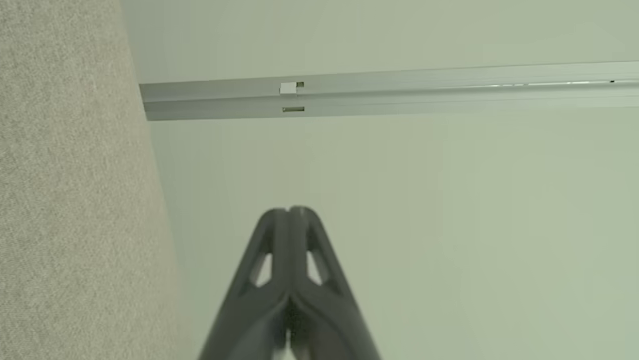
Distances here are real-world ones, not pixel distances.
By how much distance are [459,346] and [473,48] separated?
62.2 centimetres

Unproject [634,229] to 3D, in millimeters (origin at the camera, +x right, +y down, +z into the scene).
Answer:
(554, 87, 897)

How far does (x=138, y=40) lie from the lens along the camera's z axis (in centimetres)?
69.7

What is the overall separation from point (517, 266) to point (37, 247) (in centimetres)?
87.1

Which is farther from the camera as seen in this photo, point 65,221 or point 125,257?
point 125,257

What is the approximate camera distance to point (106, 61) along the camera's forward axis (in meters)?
0.329

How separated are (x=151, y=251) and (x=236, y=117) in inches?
15.44

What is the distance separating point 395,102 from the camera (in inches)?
29.37

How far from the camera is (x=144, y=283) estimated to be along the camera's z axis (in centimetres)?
37.8

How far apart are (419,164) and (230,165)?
314 millimetres

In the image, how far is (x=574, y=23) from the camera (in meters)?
0.707

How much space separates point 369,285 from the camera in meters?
0.946

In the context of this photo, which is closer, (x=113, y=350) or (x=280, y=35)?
(x=113, y=350)

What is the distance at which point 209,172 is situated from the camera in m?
0.821

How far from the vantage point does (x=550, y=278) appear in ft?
3.101

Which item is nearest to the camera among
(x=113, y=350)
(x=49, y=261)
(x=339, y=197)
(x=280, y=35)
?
(x=49, y=261)

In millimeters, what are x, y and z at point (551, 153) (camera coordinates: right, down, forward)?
(373, -43, 819)

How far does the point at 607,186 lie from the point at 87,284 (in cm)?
84.4

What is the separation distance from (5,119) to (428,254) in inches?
31.44

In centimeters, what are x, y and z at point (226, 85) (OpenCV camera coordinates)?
(-14.0, -14.5, 73.6)

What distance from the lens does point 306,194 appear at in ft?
2.755

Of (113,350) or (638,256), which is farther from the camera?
(638,256)

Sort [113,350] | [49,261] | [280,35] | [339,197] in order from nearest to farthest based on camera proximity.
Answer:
[49,261]
[113,350]
[280,35]
[339,197]
